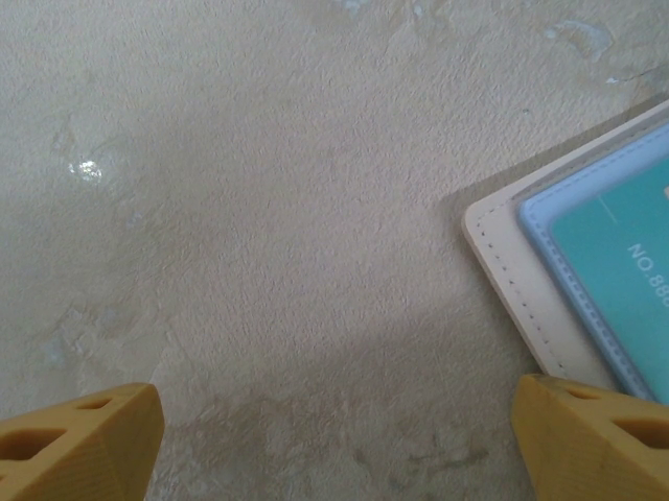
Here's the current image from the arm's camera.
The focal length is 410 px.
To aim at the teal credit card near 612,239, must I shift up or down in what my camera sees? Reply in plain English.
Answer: Move the hand up.
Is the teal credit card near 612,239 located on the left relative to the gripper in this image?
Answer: No.
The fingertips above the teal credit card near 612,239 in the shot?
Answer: No.
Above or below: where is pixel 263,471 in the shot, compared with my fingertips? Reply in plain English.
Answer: Pixel 263,471 appears below the fingertips in the shot.
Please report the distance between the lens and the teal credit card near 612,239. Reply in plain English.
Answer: The camera is 3.3 in from the teal credit card near 612,239.
